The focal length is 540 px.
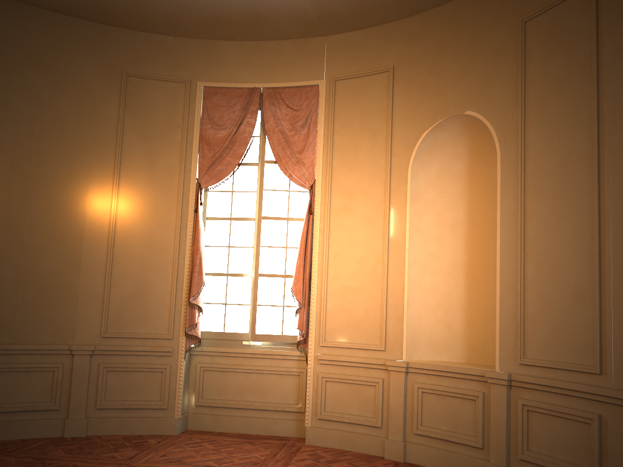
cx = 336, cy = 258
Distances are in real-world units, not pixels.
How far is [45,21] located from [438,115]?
160 inches

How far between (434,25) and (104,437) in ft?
16.8

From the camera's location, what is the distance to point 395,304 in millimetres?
5103

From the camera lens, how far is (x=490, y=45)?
4.70m

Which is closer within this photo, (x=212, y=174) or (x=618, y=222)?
(x=618, y=222)

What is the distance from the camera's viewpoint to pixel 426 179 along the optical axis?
5.28 m

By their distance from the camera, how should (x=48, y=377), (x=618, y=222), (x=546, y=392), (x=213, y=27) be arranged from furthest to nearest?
(x=213, y=27) → (x=48, y=377) → (x=546, y=392) → (x=618, y=222)

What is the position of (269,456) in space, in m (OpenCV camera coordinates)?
(-0.60, 1.78, 4.83)

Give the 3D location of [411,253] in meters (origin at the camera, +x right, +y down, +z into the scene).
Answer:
(0.71, -0.04, 5.11)

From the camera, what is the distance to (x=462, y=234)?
17.1ft

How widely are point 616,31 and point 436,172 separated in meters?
2.01

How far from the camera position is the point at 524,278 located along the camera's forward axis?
422 cm

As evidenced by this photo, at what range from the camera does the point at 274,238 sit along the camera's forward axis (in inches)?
229

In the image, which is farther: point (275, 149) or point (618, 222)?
point (275, 149)

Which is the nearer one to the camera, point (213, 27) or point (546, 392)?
point (546, 392)

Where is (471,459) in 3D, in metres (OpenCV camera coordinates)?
(1.10, 1.65, 4.42)

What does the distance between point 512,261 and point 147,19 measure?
4.40 metres

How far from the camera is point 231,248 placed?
234 inches

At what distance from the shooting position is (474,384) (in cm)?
450

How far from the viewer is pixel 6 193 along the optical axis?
5194mm

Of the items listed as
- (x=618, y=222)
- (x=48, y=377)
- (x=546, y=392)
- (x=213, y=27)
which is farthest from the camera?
(x=213, y=27)

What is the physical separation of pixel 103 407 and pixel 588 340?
14.7 ft

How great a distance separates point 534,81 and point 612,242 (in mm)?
1528
